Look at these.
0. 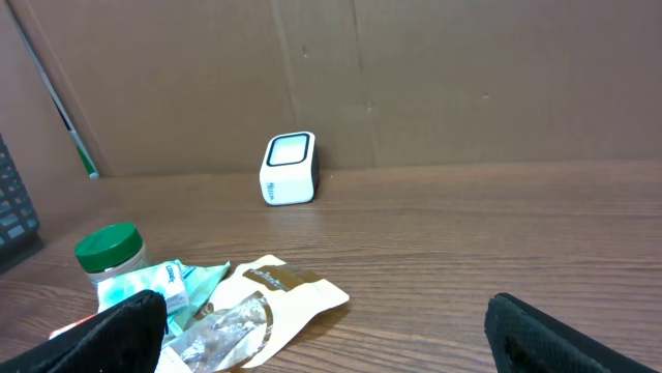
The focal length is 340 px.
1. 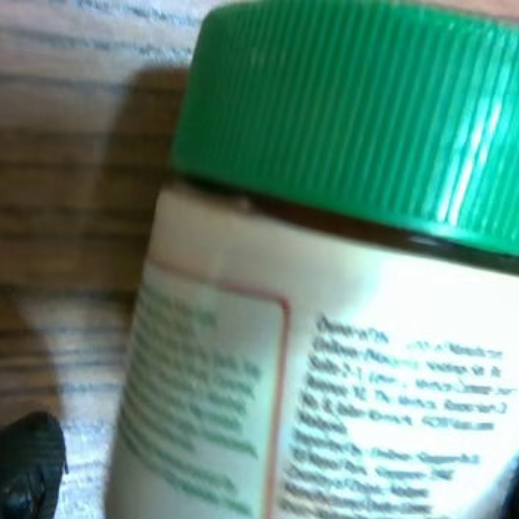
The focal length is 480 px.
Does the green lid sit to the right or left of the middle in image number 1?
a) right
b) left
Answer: a
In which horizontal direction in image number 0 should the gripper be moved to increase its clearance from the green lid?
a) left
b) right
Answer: b
